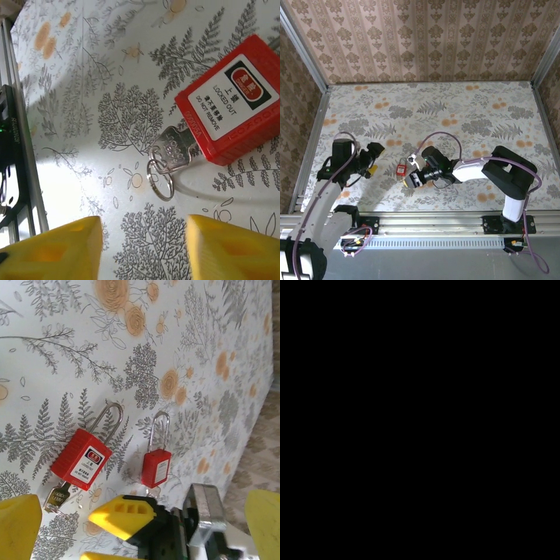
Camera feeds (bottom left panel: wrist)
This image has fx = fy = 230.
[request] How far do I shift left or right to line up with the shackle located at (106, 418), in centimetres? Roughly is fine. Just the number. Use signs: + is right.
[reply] -3
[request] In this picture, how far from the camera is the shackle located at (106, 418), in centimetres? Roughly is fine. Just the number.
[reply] 24
